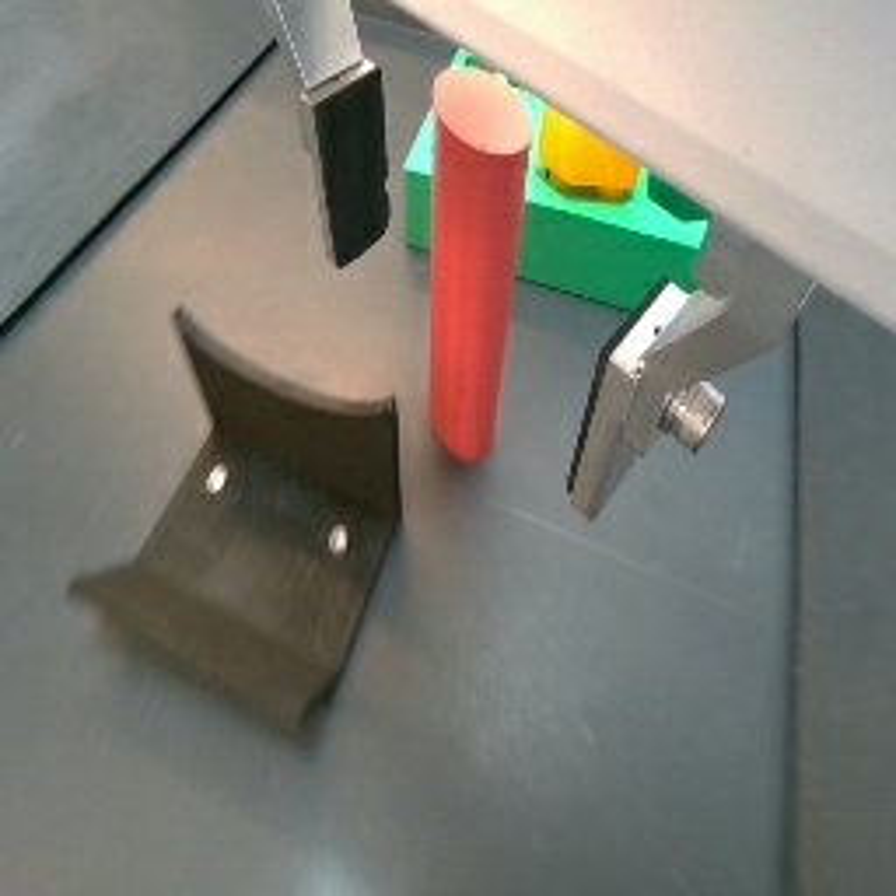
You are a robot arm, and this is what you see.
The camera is 10.4 inches above the work surface.
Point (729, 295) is 8.0 inches above the work surface.
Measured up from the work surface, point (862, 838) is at 1.0 inches.
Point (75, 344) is 0.0 inches above the work surface.
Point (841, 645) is 0.9 inches above the work surface.
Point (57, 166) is 1.2 inches above the work surface.
